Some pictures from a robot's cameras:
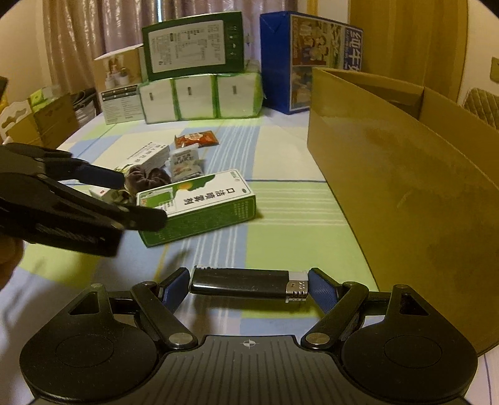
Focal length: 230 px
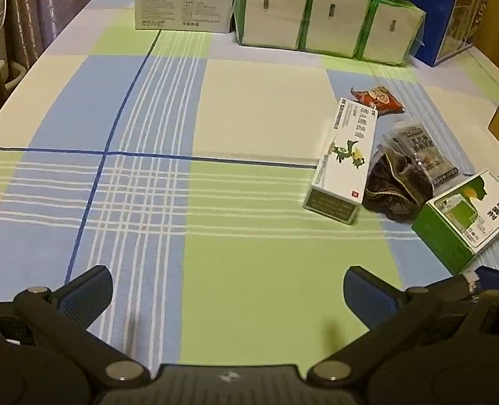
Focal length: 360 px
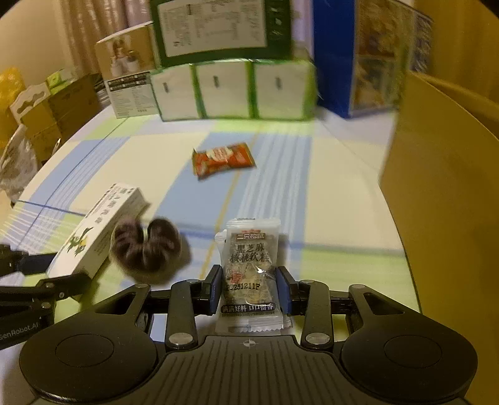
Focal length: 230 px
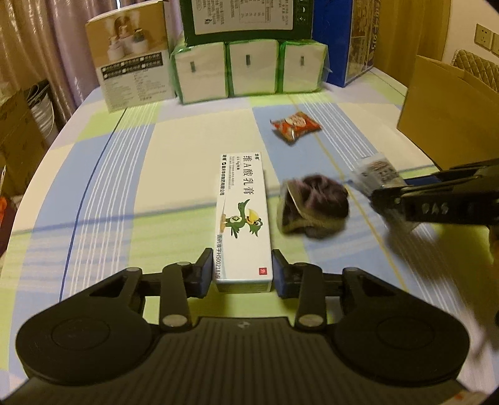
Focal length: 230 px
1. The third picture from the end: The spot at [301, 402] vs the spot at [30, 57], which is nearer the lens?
spot at [301, 402]
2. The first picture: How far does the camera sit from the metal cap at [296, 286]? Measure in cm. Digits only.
13.5
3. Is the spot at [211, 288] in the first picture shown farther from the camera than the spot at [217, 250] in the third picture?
No
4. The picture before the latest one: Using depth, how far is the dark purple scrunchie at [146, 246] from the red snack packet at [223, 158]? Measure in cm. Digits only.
12.9
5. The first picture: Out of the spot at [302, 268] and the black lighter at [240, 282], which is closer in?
black lighter at [240, 282]
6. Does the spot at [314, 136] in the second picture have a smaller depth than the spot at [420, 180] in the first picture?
No
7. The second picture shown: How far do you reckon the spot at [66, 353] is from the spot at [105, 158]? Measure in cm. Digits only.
22.8
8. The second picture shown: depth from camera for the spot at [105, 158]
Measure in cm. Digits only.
26.8
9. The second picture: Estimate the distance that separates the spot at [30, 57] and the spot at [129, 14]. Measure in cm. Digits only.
116.8
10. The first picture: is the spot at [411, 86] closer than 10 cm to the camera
No
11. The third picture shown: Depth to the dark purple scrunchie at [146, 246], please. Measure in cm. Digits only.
16.5
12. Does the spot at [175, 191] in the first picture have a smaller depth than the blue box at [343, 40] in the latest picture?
Yes
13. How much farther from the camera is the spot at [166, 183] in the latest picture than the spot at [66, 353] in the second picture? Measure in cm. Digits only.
16.9
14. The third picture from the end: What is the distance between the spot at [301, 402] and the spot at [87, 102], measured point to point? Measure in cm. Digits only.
33.3
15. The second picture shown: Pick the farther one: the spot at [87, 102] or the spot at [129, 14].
spot at [129, 14]
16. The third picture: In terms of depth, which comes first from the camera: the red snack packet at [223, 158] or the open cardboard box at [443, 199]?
open cardboard box
